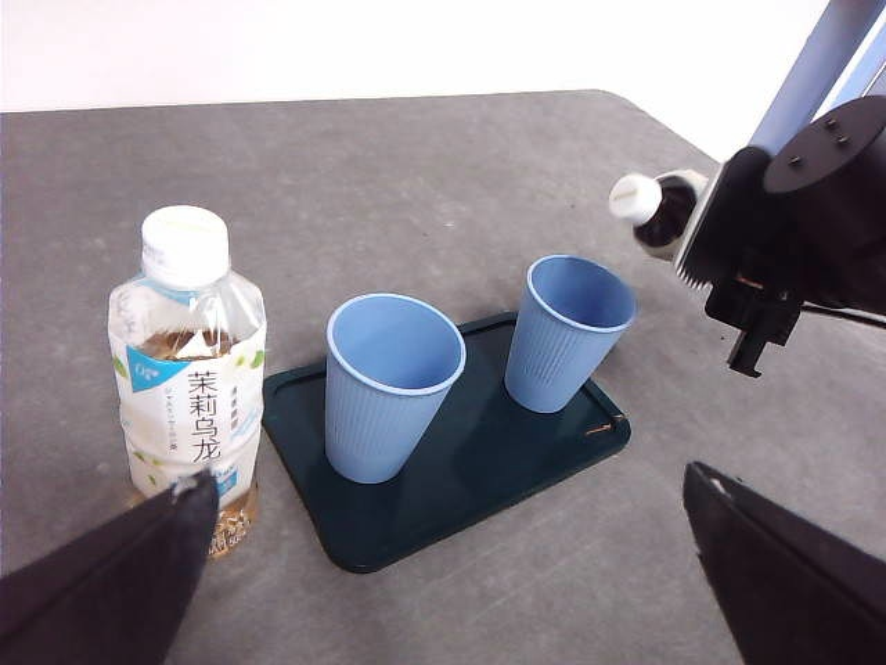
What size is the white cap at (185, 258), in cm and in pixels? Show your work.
Actual span ~ 3.3 cm
Edges: (185, 205), (185, 288)
Span in pixels = 288 - 205 = 83 px
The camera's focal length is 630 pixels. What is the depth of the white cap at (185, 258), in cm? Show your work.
Distance = focal length * actual span / span in pixels = 630 * 3.3 / 83 = 25.0 cm
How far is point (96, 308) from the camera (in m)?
0.479
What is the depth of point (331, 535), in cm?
38.8
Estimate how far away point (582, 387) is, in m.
0.545
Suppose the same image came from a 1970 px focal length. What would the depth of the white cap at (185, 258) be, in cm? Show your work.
Distance = focal length * actual span / span in pixels = 1970 * 3.3 / 83 = 78.3 cm
